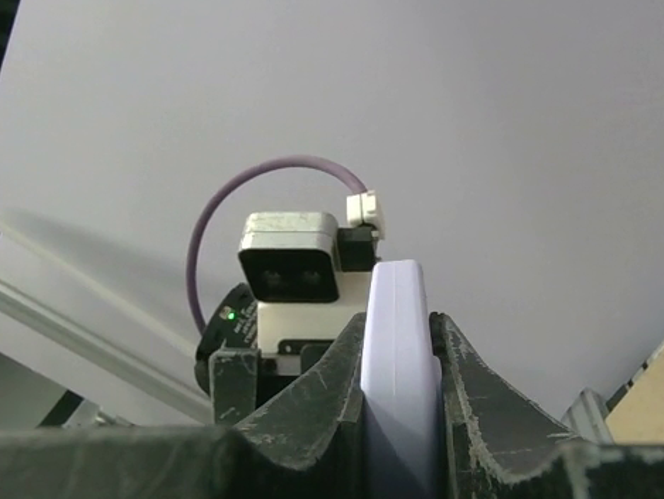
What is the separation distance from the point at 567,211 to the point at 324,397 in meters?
0.699

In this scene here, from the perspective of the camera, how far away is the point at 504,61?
689 millimetres

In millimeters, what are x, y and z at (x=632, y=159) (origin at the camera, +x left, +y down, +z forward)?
(-356, -107, 688)

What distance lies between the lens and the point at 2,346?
1103mm

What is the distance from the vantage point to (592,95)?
0.678 meters

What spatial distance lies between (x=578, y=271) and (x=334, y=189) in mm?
328

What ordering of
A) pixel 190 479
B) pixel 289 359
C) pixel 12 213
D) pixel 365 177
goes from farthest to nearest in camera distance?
pixel 12 213, pixel 365 177, pixel 289 359, pixel 190 479

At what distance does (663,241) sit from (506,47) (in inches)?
11.96

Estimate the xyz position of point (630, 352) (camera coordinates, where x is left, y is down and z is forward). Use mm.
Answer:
(-391, 135, 760)

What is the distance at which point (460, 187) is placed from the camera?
0.746 m

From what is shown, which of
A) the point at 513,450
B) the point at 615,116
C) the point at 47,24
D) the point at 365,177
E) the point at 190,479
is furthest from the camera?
the point at 47,24

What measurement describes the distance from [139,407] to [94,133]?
1.542ft

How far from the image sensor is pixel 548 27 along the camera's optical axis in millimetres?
667

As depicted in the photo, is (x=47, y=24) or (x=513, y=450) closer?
(x=513, y=450)

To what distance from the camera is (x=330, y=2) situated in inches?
28.26

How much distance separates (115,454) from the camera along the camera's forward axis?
0.118 ft

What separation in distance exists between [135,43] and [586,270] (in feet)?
2.086

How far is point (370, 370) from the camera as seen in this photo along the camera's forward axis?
4.07 inches

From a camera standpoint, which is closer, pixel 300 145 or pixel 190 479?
pixel 190 479

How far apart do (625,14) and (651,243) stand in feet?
0.888

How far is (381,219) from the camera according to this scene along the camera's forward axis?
28.1 centimetres

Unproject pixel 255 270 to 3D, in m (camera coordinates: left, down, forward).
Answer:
(0.033, 0.009, 0.280)
